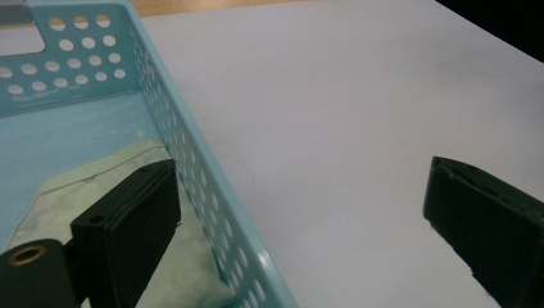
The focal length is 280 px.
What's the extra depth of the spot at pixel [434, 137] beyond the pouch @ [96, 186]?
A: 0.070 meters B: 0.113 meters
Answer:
B
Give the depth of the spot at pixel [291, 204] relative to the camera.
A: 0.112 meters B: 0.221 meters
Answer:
B
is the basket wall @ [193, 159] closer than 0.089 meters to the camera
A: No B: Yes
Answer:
A
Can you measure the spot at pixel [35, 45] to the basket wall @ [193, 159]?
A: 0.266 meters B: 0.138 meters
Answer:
A
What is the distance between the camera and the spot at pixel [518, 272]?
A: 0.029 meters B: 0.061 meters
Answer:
B
